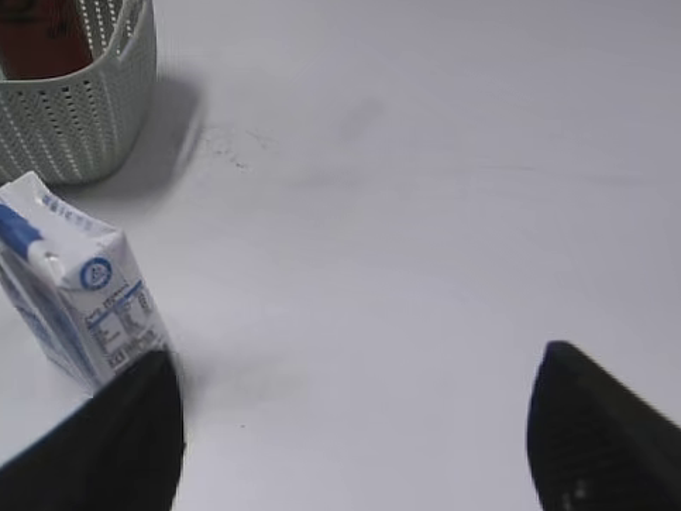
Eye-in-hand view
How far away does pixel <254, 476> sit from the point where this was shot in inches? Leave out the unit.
13.1
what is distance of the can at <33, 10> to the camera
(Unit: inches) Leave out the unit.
16.0
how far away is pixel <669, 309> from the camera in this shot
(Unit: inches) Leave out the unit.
15.4
